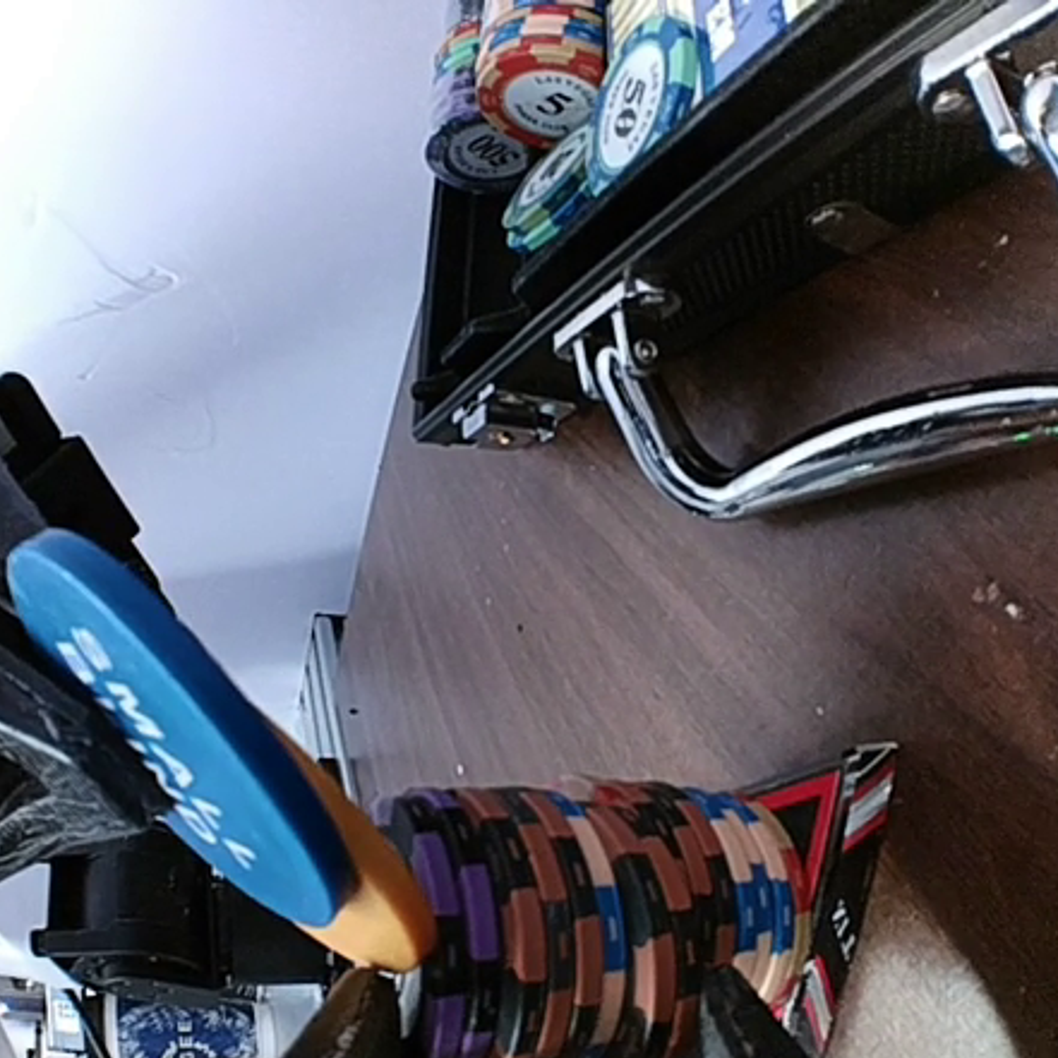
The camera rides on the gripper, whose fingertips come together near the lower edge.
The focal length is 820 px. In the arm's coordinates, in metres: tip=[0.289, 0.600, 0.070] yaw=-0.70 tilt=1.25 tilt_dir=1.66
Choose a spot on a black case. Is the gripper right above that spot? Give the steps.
Black case: pixel (819, 125)
Going straight down, the gripper lands at: (542, 1005)
Error right in the image ≈ 0.050 m
Error up in the image ≈ 0.104 m
Image right, in the arm's axes = (cos(yaw), sin(yaw)) = (cos(-0.70), sin(-0.70)) = (0.765, -0.644)
Image up, in the arm's axes = (-sin(yaw), cos(yaw)) = (0.644, 0.765)
Move = error right × image right + error up × image up = 0.050 × (0.765, -0.644) + 0.104 × (0.644, 0.765) = (0.105, 0.047) m
New position = tip + move = (0.289, 0.600) + (0.105, 0.047) = (0.394, 0.647) m
Distance to move = √(0.105² + 0.047²) = 0.115 m
Lined up (within 0.02 m)? 0.115 ≥ 0.02, so no
